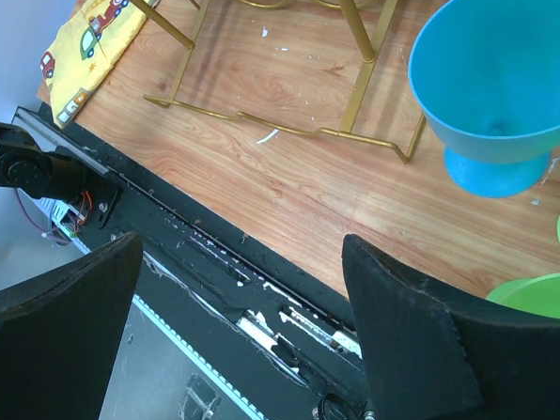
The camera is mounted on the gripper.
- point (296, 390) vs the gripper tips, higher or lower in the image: lower
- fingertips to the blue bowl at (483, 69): 7.3 inches
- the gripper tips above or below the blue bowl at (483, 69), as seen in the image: below
